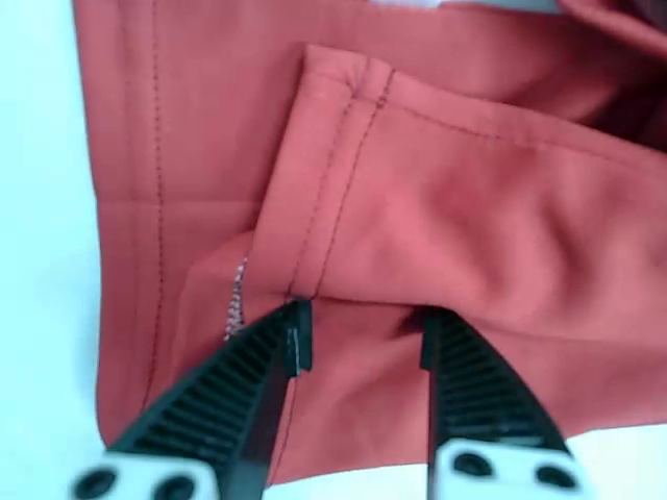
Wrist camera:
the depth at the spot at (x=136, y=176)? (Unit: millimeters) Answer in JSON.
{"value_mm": 128}
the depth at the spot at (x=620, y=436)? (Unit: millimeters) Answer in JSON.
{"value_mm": 170}
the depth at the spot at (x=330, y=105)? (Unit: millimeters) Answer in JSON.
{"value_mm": 115}
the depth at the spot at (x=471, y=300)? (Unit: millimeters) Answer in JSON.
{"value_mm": 129}
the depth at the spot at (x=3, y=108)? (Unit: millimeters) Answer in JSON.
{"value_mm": 128}
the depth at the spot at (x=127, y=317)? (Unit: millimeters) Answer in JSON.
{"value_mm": 143}
